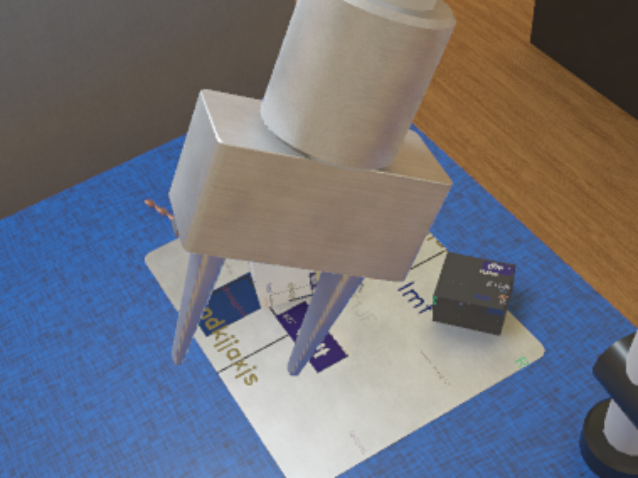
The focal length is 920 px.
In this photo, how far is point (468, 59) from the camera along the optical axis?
2.58m

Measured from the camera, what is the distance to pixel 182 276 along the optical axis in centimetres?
106.2

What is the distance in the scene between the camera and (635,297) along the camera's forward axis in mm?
2016

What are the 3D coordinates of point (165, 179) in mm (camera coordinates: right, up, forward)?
(-198, 77, 1174)

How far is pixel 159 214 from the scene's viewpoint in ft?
3.72

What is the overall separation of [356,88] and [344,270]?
0.10 metres

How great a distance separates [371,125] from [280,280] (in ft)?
1.92

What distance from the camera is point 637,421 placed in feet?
2.55

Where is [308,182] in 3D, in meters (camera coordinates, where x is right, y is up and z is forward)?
(-0.005, 0.027, 0.437)

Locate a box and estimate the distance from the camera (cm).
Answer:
(473, 293), 96.0 cm

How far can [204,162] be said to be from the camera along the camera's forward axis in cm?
42.8

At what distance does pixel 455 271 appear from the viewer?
0.98 m

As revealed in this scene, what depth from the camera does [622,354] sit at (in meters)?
0.79

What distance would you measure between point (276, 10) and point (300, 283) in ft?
1.78
